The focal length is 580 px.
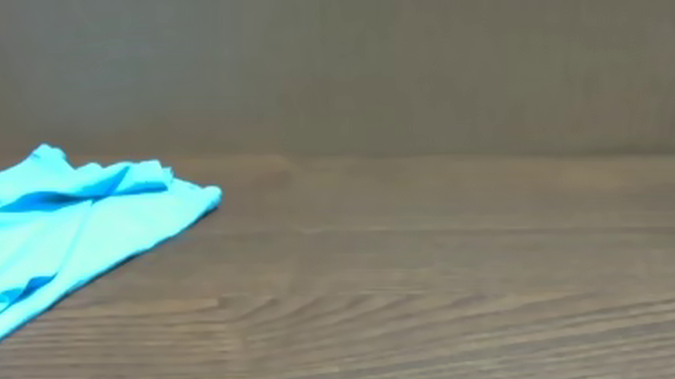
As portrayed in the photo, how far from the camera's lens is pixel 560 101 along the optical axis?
0.597 metres

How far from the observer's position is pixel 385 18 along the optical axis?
0.555 meters

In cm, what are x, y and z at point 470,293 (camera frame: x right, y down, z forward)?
(9.6, 7.4, 40.3)

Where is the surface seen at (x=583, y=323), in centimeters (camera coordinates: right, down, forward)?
(16.6, 9.0, 36.9)

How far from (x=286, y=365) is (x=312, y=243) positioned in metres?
0.138

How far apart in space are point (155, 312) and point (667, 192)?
0.478 meters

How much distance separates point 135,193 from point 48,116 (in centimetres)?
15.8

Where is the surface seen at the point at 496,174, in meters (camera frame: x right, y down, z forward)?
(0.164, -0.015, 0.577)

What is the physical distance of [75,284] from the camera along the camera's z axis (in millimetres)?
415

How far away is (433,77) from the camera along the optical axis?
0.583 meters

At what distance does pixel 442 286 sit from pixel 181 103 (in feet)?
1.109

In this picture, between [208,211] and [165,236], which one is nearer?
[165,236]

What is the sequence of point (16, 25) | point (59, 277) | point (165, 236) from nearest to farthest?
point (59, 277), point (165, 236), point (16, 25)

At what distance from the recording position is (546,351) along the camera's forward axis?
346 mm

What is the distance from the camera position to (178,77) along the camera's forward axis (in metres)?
0.588

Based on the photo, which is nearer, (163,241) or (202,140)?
(163,241)

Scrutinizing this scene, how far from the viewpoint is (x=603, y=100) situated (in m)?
0.597

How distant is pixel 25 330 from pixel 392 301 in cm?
23.6

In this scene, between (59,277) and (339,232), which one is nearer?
(59,277)

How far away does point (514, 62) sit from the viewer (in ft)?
1.888

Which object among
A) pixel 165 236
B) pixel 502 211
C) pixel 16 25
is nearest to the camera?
pixel 165 236

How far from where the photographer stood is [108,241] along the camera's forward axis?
46.2 cm

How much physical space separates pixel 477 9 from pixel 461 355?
1.135ft
